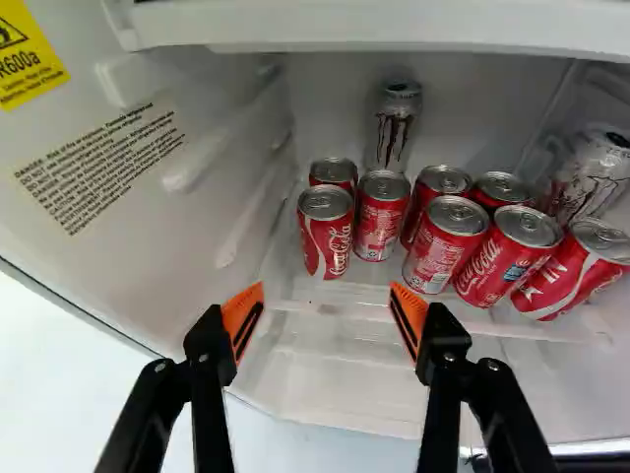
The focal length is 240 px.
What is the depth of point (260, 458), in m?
0.471
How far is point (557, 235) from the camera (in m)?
0.195
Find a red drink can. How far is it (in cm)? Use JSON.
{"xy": [454, 222], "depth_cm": 21.0}
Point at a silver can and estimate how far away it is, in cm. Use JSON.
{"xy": [392, 122], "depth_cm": 30.2}
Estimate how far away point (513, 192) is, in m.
0.234
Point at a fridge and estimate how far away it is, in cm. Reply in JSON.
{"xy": [184, 112], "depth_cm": 15.4}
